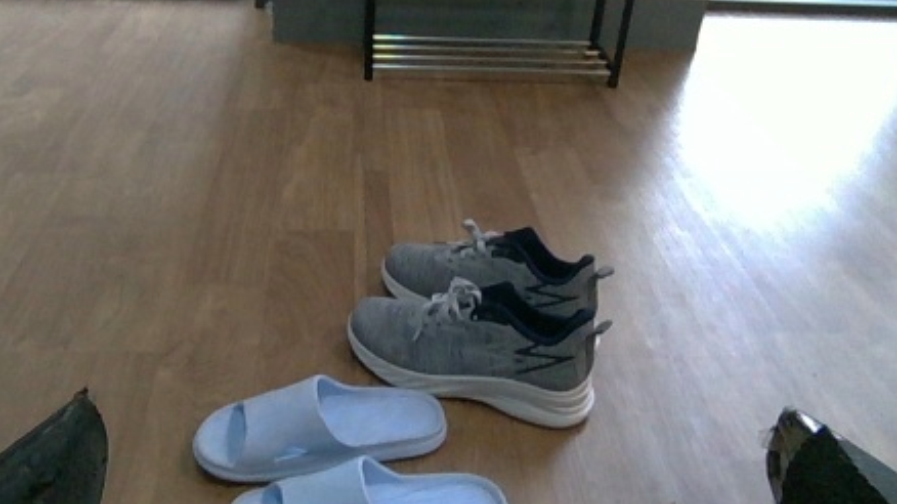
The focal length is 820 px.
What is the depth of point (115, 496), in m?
0.681
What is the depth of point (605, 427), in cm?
76.6
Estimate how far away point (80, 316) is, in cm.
88.2
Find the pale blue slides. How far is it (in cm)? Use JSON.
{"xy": [318, 427], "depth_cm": 67.8}
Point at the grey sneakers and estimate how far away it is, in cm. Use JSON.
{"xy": [476, 337], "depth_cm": 76.7}
